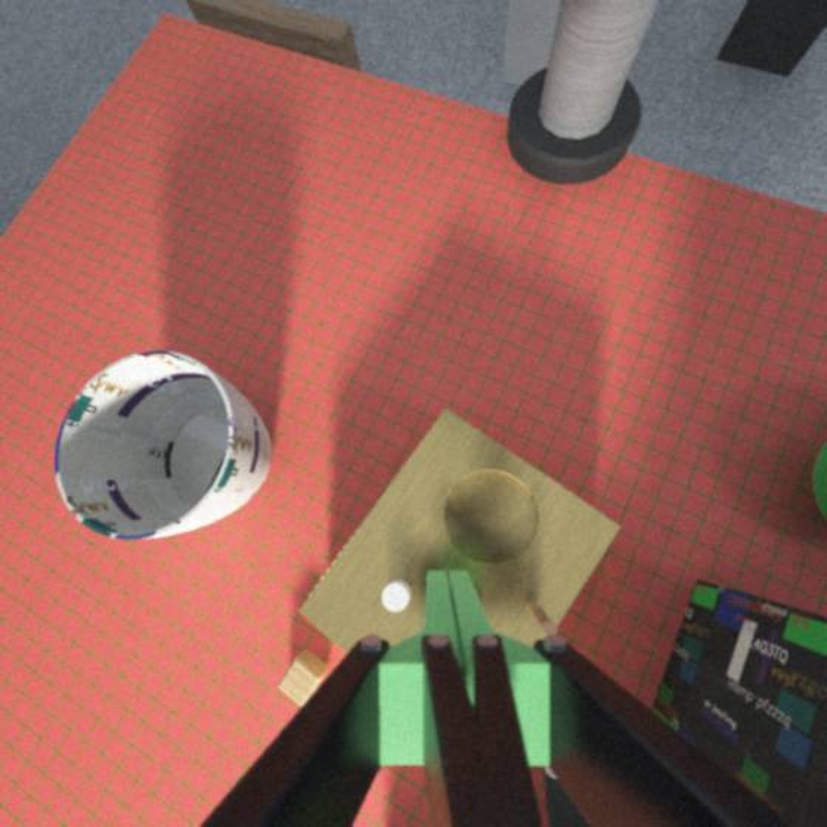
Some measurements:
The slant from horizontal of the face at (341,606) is 0 degrees.
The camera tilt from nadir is 14 degrees.
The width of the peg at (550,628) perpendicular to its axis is 0.5 cm.
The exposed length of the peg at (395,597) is 1.0 cm.
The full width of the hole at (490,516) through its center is 4.7 cm.
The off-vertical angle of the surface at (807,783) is 0 degrees.
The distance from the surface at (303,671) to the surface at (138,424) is 17.9 cm.
